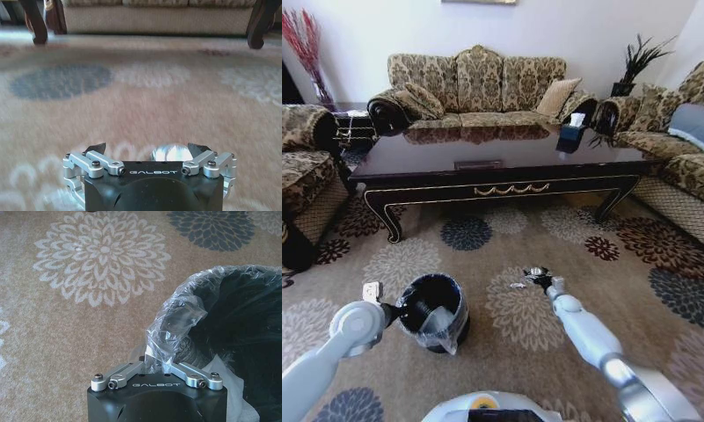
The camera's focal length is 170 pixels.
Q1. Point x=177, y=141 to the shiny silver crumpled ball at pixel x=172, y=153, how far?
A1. Around 0.096 meters.

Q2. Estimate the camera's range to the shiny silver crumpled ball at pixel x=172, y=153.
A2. The depth is 0.255 meters.

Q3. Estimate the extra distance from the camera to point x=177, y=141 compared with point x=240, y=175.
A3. 0.074 meters behind.

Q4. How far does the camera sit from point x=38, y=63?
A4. Depth: 0.823 meters.

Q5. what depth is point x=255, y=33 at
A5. Close to 1.123 meters.

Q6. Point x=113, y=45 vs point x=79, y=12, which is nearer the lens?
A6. Point x=113, y=45 is closer.

